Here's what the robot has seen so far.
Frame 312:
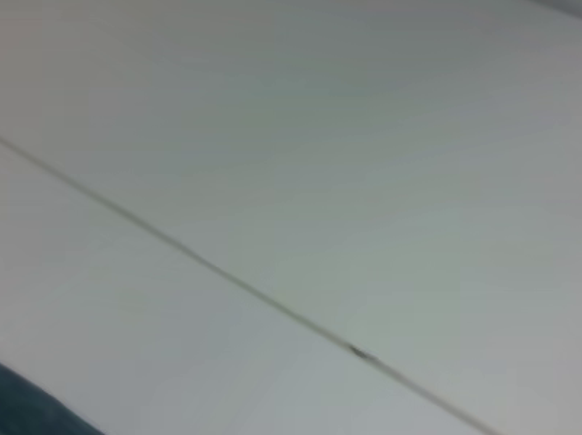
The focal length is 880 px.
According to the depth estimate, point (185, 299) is 16.1 inches from the camera.
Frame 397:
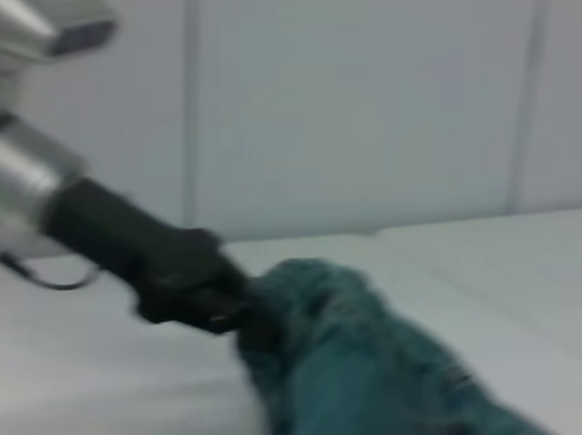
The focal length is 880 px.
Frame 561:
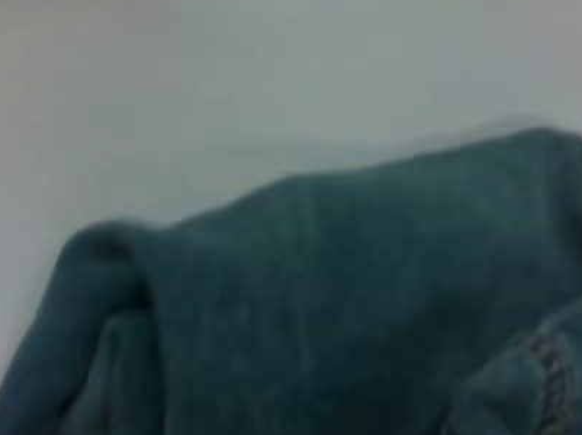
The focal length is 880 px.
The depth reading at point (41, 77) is 9.0 inches.
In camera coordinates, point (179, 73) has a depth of 9.9 inches.
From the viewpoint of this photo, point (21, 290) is 8.2 inches away.
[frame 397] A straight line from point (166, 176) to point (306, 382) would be 16.9 inches long.
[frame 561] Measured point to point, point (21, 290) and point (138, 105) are 2.5 inches apart.
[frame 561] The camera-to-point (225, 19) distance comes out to 10.5 inches.
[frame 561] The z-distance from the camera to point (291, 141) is 10.5 inches.
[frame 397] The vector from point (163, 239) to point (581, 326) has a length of 14.8 inches.
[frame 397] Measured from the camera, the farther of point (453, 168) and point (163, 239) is point (453, 168).
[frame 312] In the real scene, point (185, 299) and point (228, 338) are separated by 1.3 inches, point to point.
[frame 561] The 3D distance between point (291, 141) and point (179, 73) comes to 1.5 inches.
